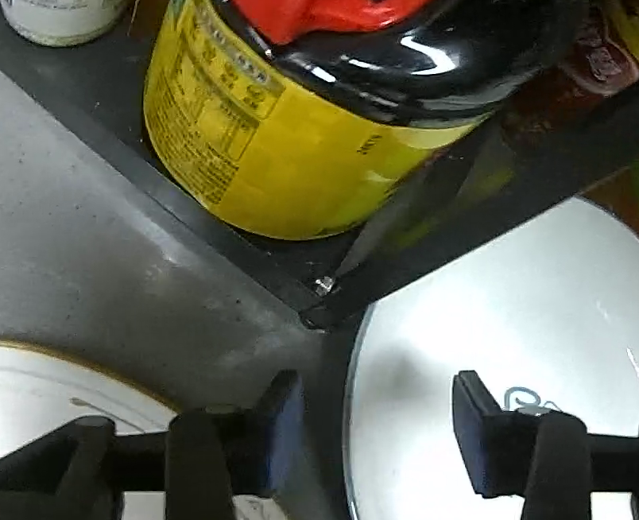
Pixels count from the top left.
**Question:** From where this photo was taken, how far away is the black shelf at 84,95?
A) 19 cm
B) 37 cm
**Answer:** A

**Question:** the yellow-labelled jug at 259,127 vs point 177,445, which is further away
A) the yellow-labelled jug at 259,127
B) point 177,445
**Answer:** A

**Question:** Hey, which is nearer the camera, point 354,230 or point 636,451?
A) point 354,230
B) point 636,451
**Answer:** B

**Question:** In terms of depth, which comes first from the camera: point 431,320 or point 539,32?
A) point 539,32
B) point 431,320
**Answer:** A

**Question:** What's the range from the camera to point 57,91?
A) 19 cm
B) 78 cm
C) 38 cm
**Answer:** A

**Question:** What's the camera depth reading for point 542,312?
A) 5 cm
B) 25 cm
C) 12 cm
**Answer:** B

